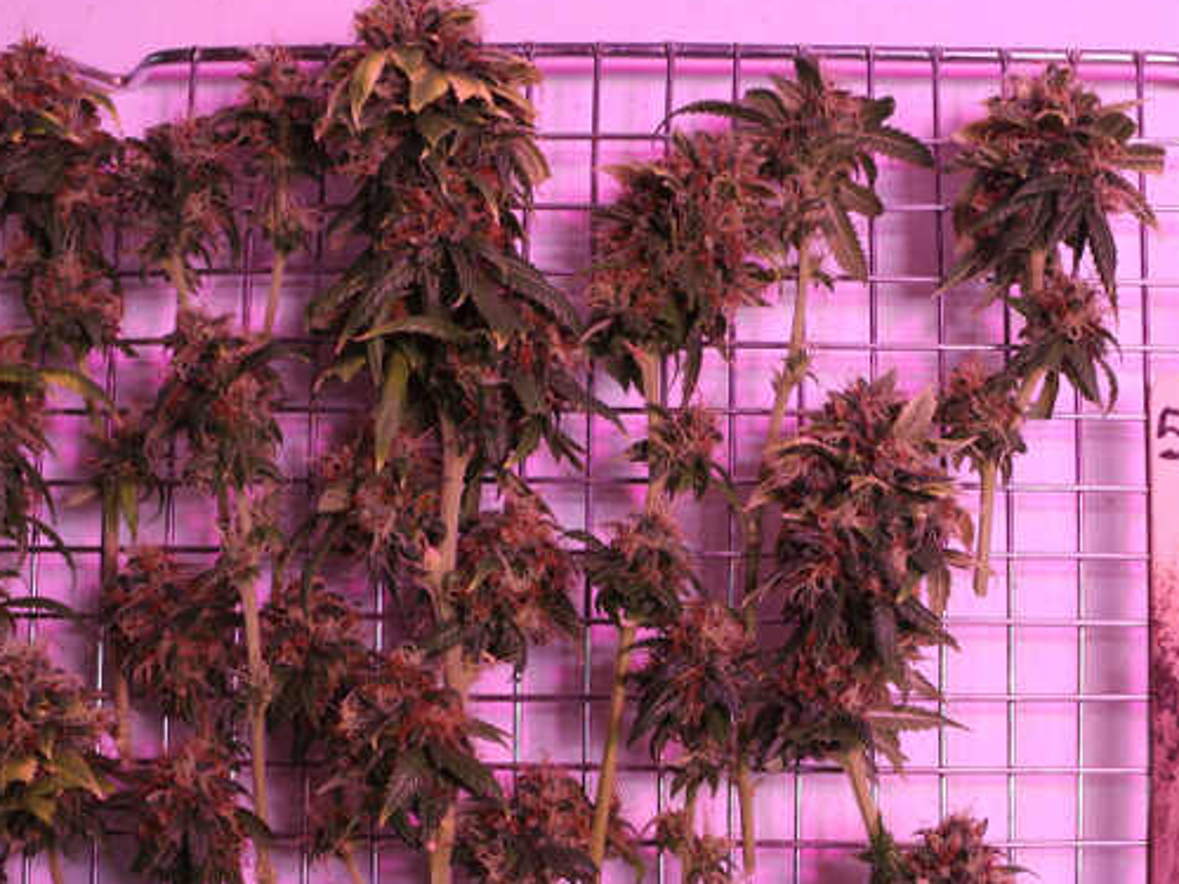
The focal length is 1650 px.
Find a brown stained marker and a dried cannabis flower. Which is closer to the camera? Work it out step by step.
Brown stained marker: pixel (1173, 654), depth ≈ 34.1 cm
Dried cannabis flower: pixel (857, 578), depth ≈ 30.8 cm
Compare the depths: 30.8 < 34.1
Answer: dried cannabis flower
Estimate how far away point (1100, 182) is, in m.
0.328
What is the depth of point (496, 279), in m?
0.317
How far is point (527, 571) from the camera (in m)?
0.320
